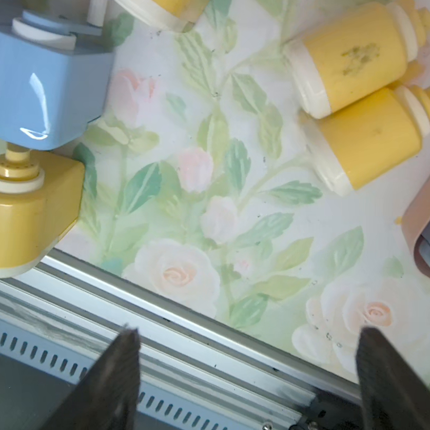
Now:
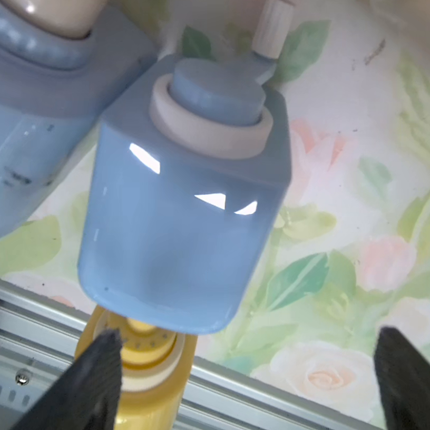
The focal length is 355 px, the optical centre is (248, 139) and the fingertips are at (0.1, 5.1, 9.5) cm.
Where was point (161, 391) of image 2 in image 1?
[28, 196]
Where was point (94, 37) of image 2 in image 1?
out of view
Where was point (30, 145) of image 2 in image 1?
out of view
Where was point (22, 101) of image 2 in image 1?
out of view
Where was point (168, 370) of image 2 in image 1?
[29, 187]
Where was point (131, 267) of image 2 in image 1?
out of view
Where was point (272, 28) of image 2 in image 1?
[95, 9]
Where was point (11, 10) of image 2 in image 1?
out of view
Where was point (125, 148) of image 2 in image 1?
out of view
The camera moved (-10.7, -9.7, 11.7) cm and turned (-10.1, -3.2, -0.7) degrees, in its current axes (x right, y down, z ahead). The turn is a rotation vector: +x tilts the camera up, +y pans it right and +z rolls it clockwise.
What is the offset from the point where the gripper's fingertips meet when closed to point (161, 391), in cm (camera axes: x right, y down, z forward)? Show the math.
In image 1: (28, 196)
Lens distortion: small
Without the rotation = (28, 196) rotated by (10.1, 3.2, 0.7) degrees = (57, 130)
Shift in y = 130 - 391 = -261 px
Pixels from centre = 130 - 139 = -9 px
Depth = (focal length * move down - pixels from centre * move ahead) / shift = (355 * (-9.7) - (-9) * 11.7) / (-261) = (-3443.5 - (-105.3)) / (-261) = -3338.2 / (-261) = 12.8 cm
Right of the camera ~ -3.1 cm
Down from the camera ~ 8.5 cm
From the fingertips = (right, down, depth) - fingertips = (-3.1, 8.5, 12.8) - (0.1, 5.1, 9.5) = (-3.2, 3.4, 3.3) cm
If I closed now, would that point be between the fingertips? no
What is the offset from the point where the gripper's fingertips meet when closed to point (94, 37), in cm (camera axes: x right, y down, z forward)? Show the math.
In image 1: out of view, so can't triangulate
Depth by eye ~ 9.9 cm
Right of the camera = (x - centre x) * depth / focal length = (94 - 248) * 9.9 / 355 = -4.3 cm
Down from the camera = (y - centre y) * depth / focal length = (37 - 139) * 9.9 / 355 = -2.8 cm
From the fingertips = (right, down, depth) - fingertips = (-4.3, -2.8, 9.9) - (0.1, 5.1, 9.5) = (-4.4, -7.9, 0.4) cm
If I closed now, would that point be between the fingertips? no
